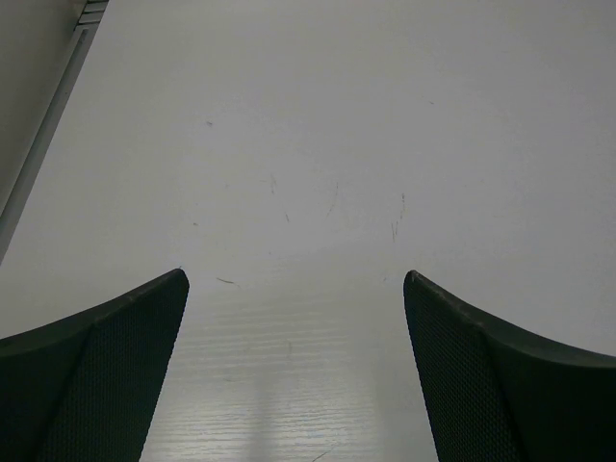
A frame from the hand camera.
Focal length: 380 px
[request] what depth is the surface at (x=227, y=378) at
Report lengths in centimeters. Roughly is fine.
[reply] 23 cm
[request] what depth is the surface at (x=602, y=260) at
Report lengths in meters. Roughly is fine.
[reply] 0.26 m
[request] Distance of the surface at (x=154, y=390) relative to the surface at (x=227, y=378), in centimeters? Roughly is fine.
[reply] 12 cm
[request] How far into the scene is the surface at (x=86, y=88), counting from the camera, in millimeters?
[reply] 409 mm
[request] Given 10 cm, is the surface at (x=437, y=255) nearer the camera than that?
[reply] No
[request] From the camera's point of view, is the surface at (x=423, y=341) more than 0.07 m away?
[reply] Yes
